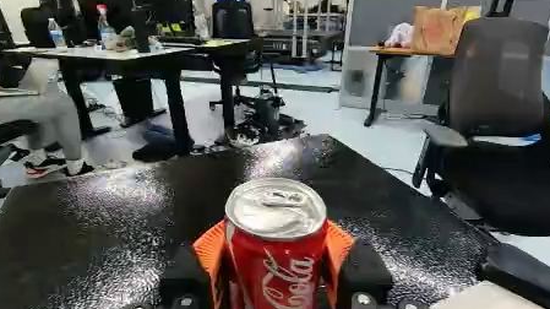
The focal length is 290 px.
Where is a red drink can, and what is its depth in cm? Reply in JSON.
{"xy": [276, 216], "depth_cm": 15.5}
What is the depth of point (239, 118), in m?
2.857
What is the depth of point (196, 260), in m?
0.148
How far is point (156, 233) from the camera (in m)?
0.292
